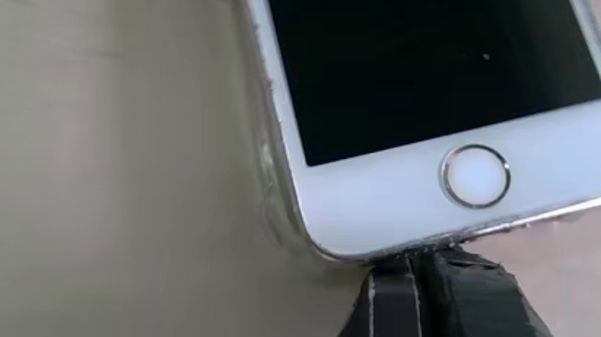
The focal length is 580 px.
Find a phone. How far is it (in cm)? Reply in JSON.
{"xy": [442, 99], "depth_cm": 9.8}
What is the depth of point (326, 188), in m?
0.092
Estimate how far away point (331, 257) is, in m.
0.092
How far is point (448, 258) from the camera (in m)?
0.081
